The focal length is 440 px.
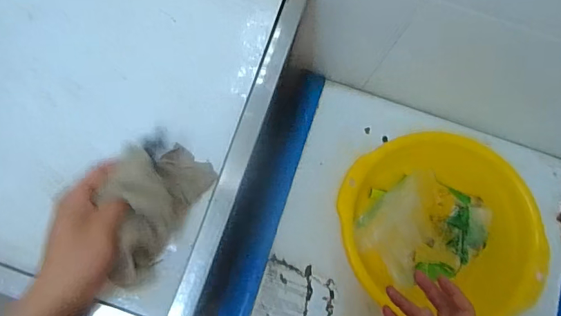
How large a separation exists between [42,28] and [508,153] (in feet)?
2.63

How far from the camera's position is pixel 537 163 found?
82.6 cm

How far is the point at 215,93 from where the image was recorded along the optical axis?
528mm

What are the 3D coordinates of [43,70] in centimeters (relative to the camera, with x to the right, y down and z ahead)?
(-29.0, -10.8, 51.1)

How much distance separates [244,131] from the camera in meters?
0.51

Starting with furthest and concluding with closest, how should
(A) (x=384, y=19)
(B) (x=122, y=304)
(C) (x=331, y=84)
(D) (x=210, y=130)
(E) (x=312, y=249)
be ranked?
1. (C) (x=331, y=84)
2. (E) (x=312, y=249)
3. (A) (x=384, y=19)
4. (D) (x=210, y=130)
5. (B) (x=122, y=304)

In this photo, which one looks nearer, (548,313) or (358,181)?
(358,181)

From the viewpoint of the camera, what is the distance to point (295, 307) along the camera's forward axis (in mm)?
700

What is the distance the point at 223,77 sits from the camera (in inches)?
21.02

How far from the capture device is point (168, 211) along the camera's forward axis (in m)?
0.43

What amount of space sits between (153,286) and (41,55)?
0.31 m

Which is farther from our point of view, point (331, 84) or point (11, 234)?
point (331, 84)

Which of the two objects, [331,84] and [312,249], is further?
[331,84]

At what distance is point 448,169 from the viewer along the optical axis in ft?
2.38

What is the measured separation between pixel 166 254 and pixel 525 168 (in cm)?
68.0

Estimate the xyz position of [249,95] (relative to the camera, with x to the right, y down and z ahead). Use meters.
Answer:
(-0.038, -0.076, 0.526)

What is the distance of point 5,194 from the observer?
0.47 metres

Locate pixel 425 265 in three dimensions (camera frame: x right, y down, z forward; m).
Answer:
(0.217, 0.162, 0.681)

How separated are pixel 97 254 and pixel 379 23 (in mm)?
505

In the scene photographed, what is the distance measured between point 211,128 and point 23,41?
0.26m

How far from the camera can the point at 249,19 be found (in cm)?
55.7

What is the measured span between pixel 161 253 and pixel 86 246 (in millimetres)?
111

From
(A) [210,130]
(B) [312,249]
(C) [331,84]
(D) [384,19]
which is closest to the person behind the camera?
(A) [210,130]
